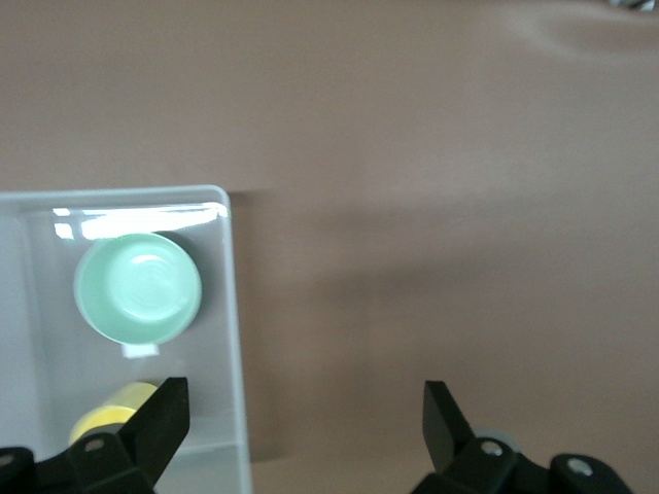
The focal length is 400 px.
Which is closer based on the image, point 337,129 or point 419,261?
point 337,129

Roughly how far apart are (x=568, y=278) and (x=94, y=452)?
592mm

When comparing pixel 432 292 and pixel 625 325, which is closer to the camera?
pixel 432 292

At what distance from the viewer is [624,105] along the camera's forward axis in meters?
0.543

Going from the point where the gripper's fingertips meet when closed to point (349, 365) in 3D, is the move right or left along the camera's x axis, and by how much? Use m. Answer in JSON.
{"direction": "right", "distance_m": 0.031}

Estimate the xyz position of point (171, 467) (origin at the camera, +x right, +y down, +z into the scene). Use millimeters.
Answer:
(-184, 248, 452)

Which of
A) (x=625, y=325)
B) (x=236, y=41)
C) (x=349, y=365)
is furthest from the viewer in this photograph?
(x=625, y=325)

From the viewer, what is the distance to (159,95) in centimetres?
44.1

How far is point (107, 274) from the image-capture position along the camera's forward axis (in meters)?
0.446

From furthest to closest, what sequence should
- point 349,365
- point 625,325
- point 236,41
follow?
point 625,325 → point 349,365 → point 236,41

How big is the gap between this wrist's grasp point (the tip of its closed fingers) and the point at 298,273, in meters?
0.322

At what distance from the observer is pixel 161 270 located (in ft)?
1.493

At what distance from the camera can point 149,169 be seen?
44.6cm

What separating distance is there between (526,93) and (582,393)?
42.7 cm

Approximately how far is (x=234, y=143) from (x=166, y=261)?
157 mm

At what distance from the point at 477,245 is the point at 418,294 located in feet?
0.334

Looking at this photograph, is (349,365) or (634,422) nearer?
(349,365)

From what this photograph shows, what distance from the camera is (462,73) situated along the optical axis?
19.66 inches

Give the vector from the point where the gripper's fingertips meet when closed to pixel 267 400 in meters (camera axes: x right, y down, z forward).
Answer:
(-0.070, 0.121, 0.325)

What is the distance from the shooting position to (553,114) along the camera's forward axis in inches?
20.67

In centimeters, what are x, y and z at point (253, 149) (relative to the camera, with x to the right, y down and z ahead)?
(-9.2, -11.8, 46.3)

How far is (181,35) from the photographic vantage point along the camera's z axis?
44.0cm

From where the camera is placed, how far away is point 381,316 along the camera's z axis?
505 mm

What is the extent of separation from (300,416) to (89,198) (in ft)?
1.121

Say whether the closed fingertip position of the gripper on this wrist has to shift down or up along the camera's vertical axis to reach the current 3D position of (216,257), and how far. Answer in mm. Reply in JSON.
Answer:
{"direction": "up", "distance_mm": 55}

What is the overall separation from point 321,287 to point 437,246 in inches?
6.18

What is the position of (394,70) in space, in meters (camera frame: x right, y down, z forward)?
(0.076, -0.221, 0.484)
